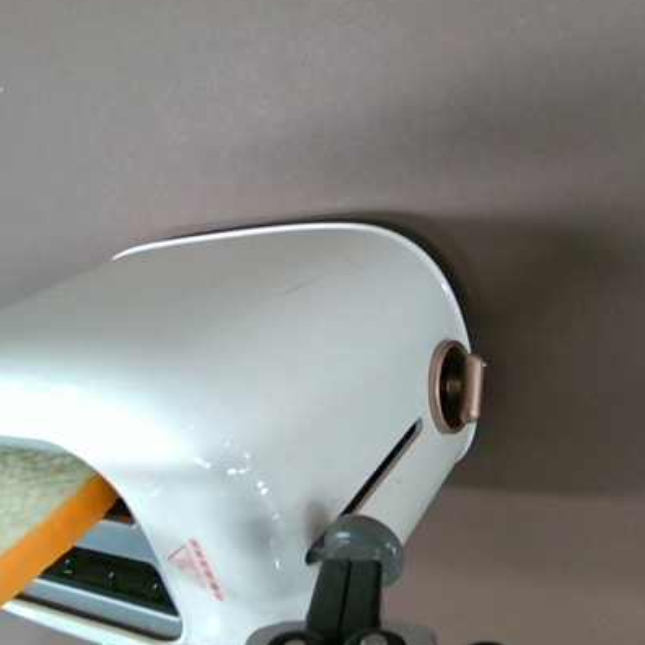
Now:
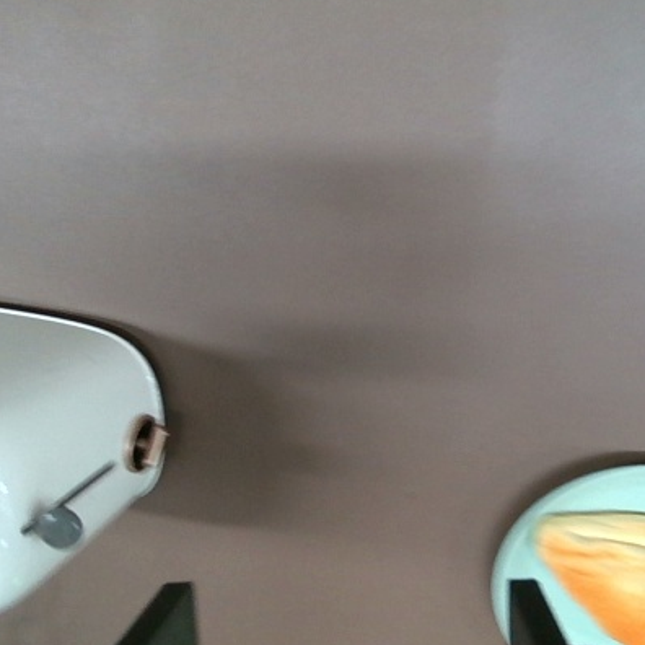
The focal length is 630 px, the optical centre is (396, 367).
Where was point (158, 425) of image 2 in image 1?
[470, 354]
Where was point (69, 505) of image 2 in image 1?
[365, 503]
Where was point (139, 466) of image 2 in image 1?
[456, 422]
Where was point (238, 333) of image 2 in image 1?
[574, 176]
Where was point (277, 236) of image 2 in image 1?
out of view
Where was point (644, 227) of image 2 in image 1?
out of view
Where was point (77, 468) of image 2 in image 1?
[369, 439]
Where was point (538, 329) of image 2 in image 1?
out of view
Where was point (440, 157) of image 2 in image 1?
out of view
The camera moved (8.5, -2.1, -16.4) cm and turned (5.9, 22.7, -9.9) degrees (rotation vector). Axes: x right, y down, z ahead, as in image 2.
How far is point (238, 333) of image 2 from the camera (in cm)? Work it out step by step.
Same point in image 1: (574, 176)
Lens distortion: small
With the camera's turn undone = (574, 176) rotated by (-5.9, -22.7, 9.9) degrees = (342, 261)
Parallax in x = 342 − 238 = 104 px
Pixels from centre = 342 − 396 = -54 px
Depth = (focal length × move right − pixels from centre × move ahead) ÷ parallax = (630 × 8.5 − (-54) × (-16.4)) ÷ 104 = (5355 − 885.6) ÷ 104 = 4469.4 ÷ 104 = 43.0 cm
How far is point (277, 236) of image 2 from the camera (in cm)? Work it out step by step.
Same point in image 1: out of view, so can't triangulate
Estimated depth ≈ 39.8 cm
